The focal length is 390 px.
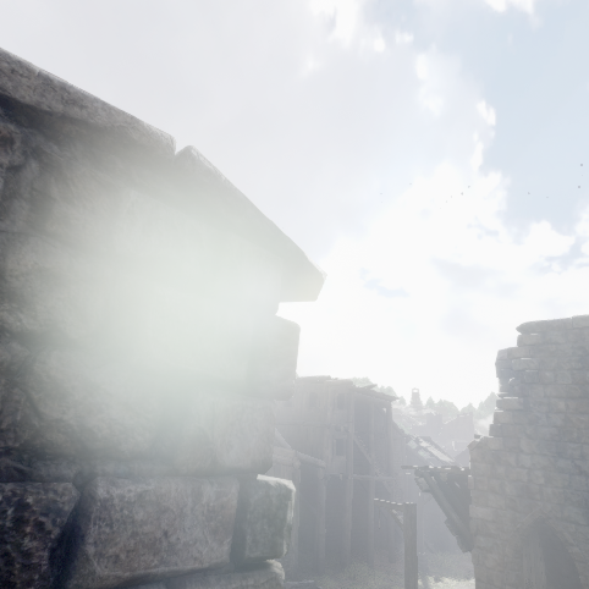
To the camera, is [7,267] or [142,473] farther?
[142,473]

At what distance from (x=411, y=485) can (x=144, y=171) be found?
38505 mm

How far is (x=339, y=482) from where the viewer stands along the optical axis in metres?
26.6

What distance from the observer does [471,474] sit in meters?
12.7

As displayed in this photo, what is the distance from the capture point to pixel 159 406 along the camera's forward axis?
70.2 inches

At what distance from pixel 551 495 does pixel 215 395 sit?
13136 millimetres

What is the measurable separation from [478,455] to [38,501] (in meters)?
14.0

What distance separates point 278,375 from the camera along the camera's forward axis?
2264mm

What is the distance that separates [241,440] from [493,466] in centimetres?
1312

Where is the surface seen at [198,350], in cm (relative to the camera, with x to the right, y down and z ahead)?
(-48, 28, 192)

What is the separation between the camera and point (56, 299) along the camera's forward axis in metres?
1.58

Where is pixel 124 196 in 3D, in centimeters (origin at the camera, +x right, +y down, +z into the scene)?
(-80, -46, 183)

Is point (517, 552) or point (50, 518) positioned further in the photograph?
point (517, 552)

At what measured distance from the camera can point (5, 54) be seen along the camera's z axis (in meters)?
1.58

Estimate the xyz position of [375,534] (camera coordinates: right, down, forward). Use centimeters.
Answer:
(582, 1734, 2799)

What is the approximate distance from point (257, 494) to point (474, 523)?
13206mm

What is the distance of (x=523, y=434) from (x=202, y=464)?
43.3 feet

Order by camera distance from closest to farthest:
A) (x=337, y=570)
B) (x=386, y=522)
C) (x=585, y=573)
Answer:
(x=585, y=573), (x=337, y=570), (x=386, y=522)

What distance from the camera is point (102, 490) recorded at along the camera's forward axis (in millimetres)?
1510

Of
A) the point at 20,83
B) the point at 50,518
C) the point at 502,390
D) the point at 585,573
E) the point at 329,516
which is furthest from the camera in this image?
the point at 329,516

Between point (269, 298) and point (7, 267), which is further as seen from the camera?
point (269, 298)

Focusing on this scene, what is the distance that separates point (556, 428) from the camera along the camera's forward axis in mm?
11590

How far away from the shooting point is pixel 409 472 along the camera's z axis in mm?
34952
